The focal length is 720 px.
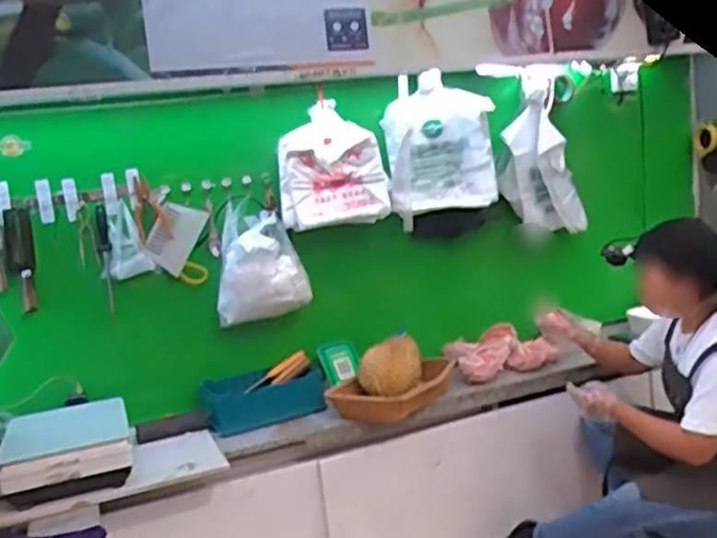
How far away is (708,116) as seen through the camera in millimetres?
1789

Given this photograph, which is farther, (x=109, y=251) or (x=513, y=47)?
(x=513, y=47)

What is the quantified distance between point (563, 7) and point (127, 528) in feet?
4.623

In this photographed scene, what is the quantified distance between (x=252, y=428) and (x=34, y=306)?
54.0 cm

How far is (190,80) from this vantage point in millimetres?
1176

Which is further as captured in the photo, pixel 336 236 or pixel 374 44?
pixel 336 236

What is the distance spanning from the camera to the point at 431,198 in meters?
1.603

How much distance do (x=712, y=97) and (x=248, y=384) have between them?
1.312m

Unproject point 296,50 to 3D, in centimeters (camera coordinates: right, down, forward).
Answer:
(-11.9, -41.9, 138.2)

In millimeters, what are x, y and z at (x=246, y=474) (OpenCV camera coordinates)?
(-239, 440, 1545)

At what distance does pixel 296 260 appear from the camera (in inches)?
60.63

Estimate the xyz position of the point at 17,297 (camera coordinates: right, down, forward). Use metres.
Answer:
(-0.600, 0.050, 1.274)

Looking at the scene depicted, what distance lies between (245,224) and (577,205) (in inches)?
32.36

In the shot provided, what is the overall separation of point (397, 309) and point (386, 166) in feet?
1.439

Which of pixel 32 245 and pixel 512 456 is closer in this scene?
pixel 32 245

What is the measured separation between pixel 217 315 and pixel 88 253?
328mm

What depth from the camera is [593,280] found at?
73.26 inches

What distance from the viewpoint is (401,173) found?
154.7 centimetres

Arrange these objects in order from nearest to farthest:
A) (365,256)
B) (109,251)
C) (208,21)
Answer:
(208,21) < (109,251) < (365,256)

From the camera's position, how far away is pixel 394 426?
163.8 centimetres

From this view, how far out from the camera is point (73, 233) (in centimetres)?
125.2

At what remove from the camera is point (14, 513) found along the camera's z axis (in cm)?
128.9

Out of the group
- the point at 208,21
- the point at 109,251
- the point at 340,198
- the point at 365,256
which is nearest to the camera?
the point at 208,21
